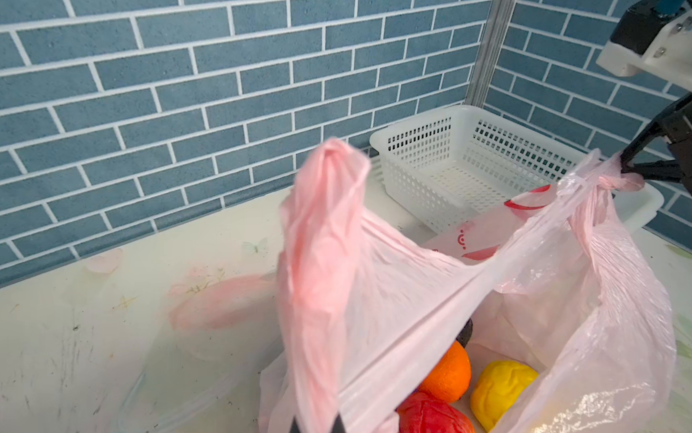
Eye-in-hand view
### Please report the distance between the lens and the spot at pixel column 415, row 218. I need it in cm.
58.9 cm

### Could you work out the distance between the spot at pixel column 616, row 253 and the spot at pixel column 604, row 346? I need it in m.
0.062 m

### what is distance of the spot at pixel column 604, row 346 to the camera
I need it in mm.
253 mm

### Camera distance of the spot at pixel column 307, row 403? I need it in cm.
7.8 cm

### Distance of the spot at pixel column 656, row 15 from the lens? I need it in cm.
27.7 cm

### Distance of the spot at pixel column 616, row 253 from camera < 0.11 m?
no

